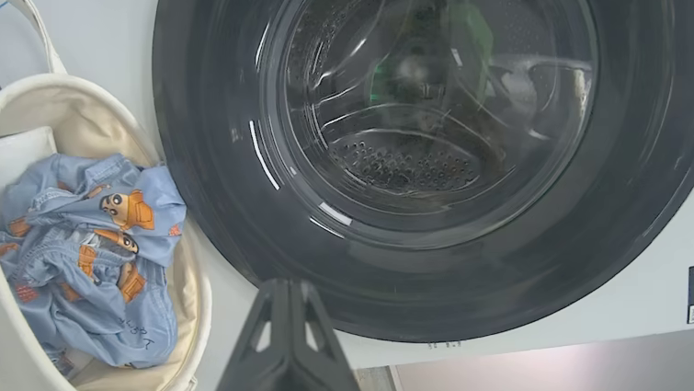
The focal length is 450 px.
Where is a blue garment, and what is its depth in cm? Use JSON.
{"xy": [93, 211], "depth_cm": 36.9}
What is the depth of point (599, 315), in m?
0.472
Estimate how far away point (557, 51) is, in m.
0.389
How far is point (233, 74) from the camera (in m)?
0.439
